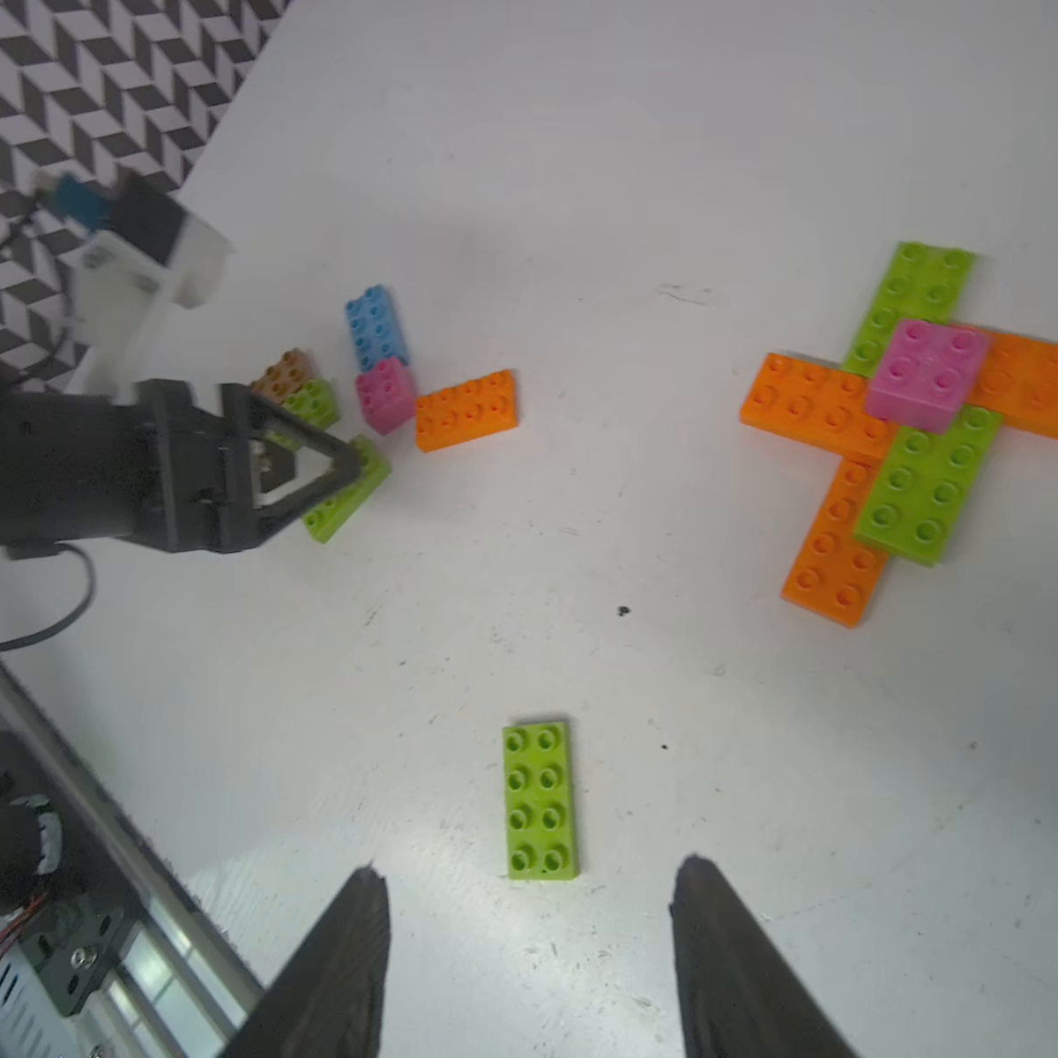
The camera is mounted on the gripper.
Operator: Is the lone lime brick @ <540, 801>'s width under 2 cm? Answer yes or no.
Robot: No
Operator: Quick check: how far is the lone lime brick @ <540, 801> from the half-built pinwheel @ <928, 374>?
Robot: 22.6 cm
